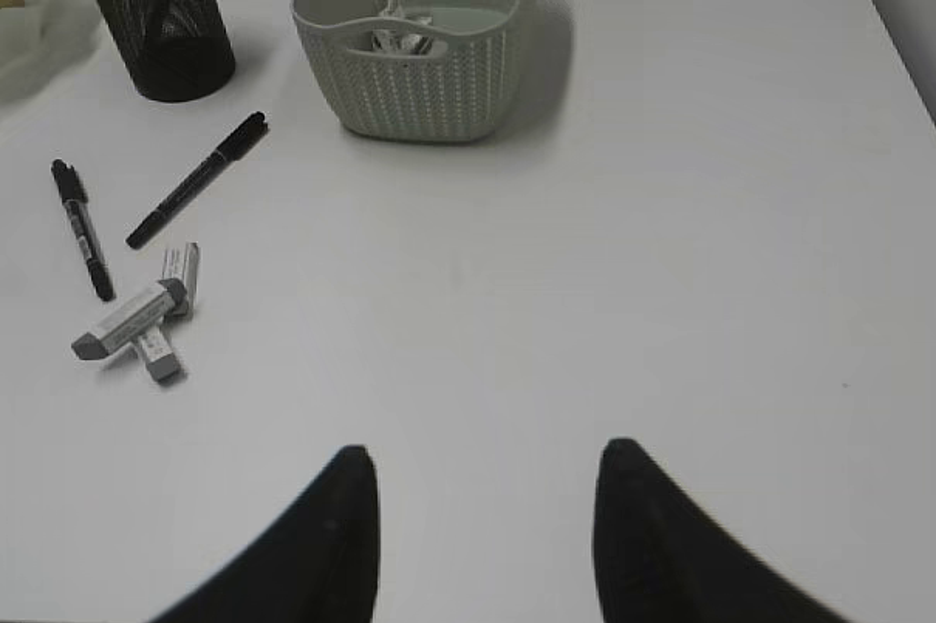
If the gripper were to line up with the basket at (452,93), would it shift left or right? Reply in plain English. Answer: For alignment with the basket at (452,93), the direction of travel is left.
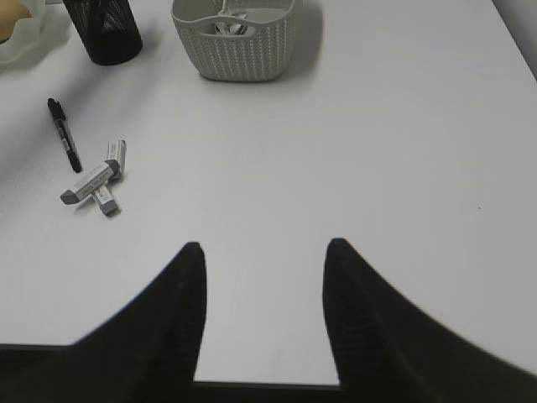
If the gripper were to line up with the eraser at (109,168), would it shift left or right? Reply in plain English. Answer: For alignment with the eraser at (109,168), the direction of travel is left.
